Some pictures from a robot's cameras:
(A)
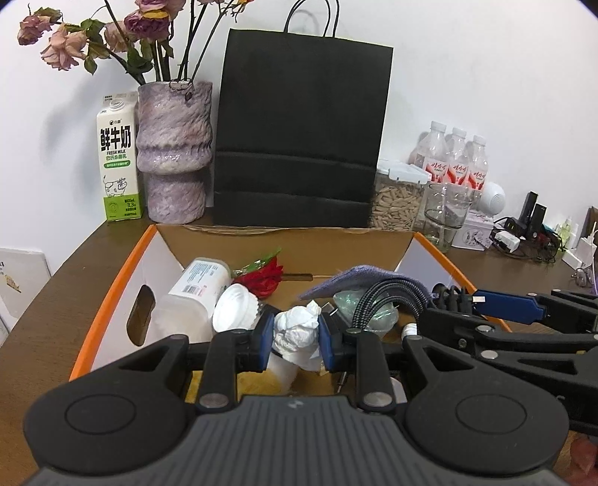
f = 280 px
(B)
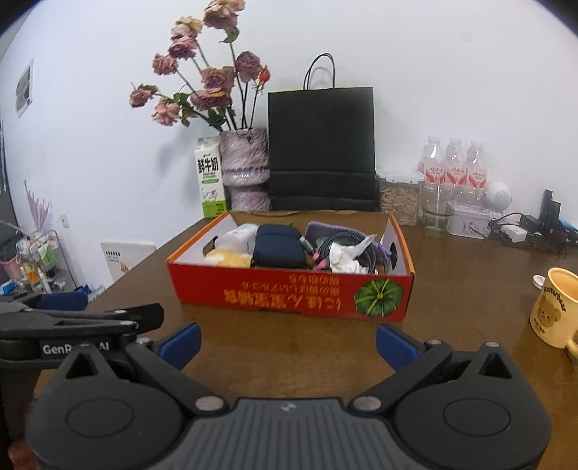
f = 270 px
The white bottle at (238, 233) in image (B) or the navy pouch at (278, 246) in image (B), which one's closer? the navy pouch
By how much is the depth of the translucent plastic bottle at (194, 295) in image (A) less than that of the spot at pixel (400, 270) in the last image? 134 mm
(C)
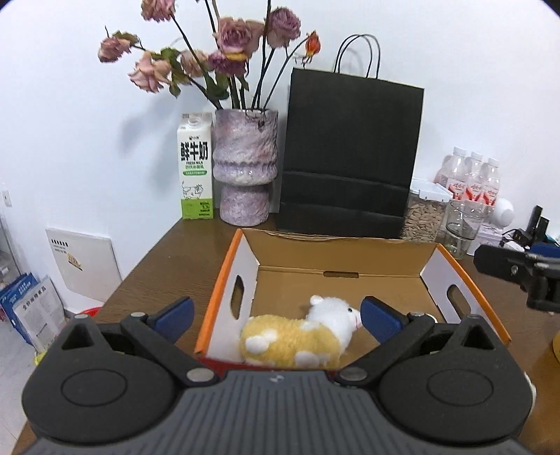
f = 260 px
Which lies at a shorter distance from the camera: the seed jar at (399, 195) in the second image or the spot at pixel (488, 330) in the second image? the spot at pixel (488, 330) in the second image
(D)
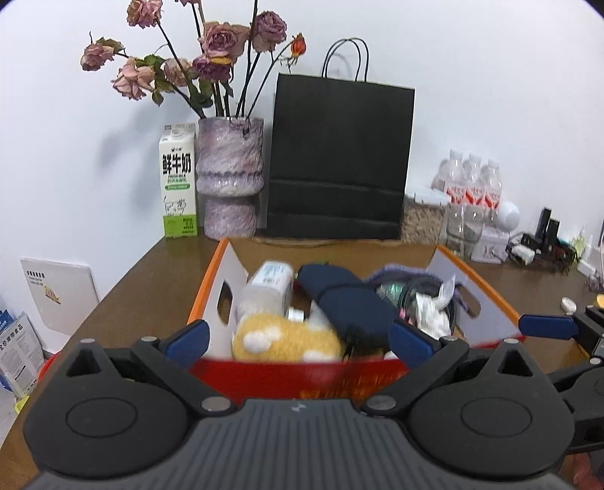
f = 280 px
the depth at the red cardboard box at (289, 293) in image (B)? 330 mm
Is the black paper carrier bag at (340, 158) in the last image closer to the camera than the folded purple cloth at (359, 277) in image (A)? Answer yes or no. no
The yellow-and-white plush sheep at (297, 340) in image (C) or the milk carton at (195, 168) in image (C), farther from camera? the milk carton
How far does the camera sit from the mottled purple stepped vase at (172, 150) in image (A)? 376 mm
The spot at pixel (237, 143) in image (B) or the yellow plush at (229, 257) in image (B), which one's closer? the yellow plush at (229, 257) in image (B)
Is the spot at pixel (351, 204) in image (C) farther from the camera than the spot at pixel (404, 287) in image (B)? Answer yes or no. yes
